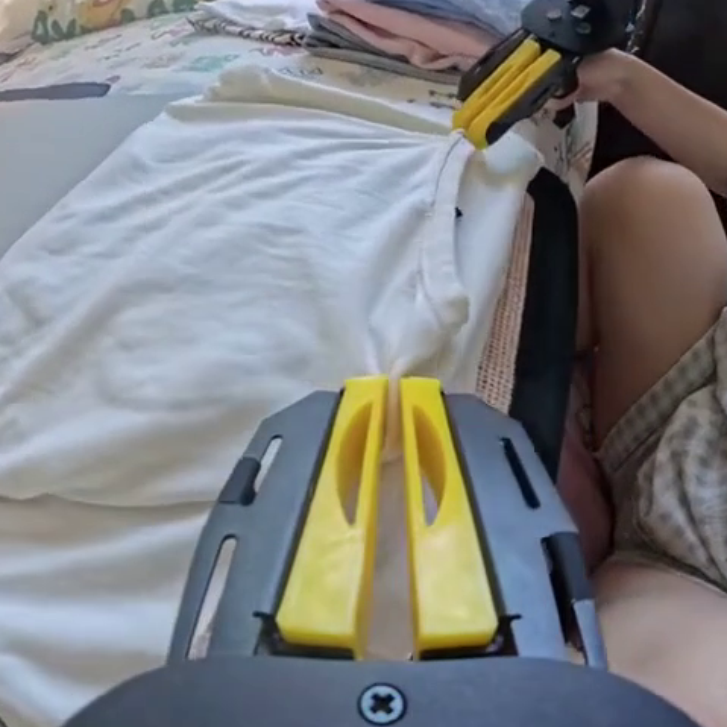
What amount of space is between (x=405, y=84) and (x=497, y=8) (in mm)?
192

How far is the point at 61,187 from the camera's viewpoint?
0.381m

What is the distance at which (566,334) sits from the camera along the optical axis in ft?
1.042

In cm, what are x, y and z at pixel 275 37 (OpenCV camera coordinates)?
(-18.6, -64.6, 69.4)

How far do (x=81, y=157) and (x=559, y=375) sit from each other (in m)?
0.572

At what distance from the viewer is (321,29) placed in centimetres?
61.7

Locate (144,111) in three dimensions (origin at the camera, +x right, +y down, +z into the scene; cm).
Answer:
(-30.1, -33.9, 47.8)

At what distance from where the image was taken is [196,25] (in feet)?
2.575

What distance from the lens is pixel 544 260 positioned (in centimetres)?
34.2

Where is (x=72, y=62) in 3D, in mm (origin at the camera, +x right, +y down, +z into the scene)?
(-832, -835, 855)

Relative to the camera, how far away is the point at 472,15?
51.8 cm

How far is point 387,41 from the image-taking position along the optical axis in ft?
1.887

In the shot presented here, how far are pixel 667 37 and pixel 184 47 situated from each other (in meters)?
1.159

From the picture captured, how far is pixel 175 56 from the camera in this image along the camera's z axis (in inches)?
27.46

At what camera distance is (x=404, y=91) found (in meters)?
0.537
